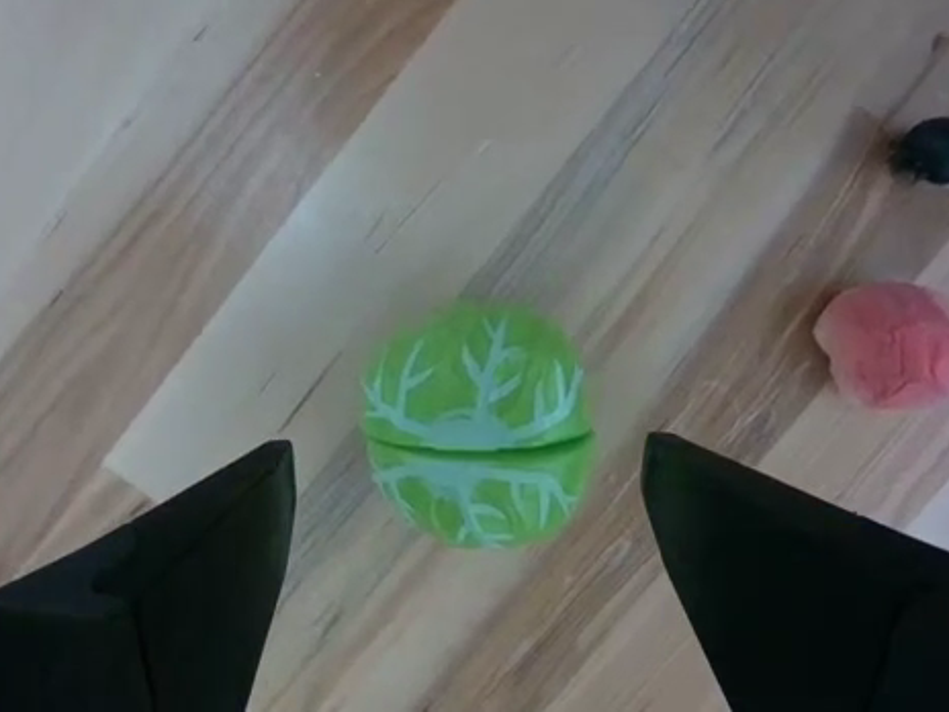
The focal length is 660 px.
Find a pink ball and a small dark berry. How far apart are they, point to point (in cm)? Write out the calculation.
Pink ball: at (888, 344), depth ≈ 15.2 cm
Small dark berry: at (931, 150), depth ≈ 15.4 cm
Difference across the image ≈ 4.7 cm
Depth difference = 15.4 - 15.2 = 0.2 cm
Straight-line distance = √(difference across the image² + depth difference²) = √(4.7² + 0.2²) = 4.7 cm
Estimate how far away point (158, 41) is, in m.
0.156
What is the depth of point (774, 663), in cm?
7.5
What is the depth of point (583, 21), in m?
0.158
